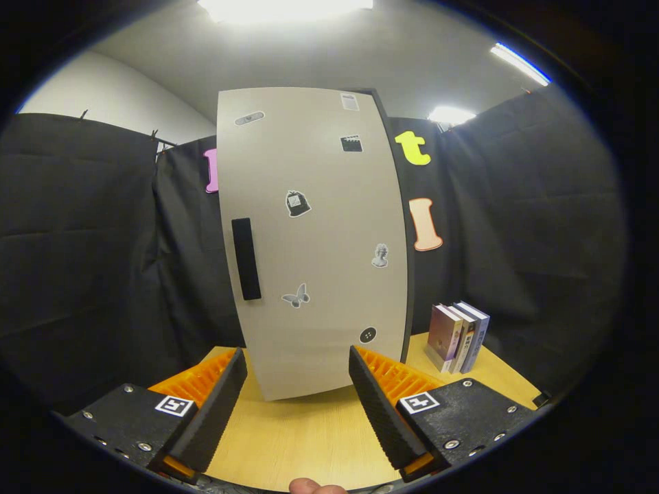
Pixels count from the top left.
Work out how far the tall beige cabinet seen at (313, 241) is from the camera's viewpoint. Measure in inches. 12.8
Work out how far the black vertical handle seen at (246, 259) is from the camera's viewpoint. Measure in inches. 11.3
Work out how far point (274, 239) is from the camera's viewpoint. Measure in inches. 12.0
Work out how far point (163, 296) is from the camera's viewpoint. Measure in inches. 31.7
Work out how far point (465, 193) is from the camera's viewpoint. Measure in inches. 38.7
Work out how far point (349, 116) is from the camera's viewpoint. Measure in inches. 13.5
